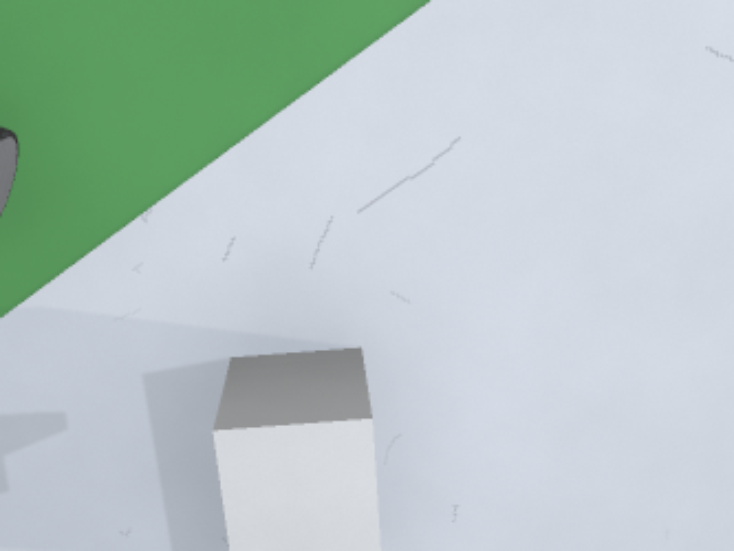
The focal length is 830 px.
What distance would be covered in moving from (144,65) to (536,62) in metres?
0.103

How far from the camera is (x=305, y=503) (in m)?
0.205

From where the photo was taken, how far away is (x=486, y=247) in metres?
0.238

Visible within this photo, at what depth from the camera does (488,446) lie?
0.842 feet

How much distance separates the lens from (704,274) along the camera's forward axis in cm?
24.5

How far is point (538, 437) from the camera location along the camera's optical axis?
257 mm

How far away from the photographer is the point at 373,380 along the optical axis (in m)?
0.248

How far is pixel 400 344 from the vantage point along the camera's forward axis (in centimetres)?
24.5

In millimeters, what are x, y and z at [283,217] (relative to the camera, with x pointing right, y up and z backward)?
(-24, 16, -232)

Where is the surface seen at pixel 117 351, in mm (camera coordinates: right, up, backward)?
(-73, -22, -240)

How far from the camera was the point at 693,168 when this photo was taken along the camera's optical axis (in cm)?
23.6
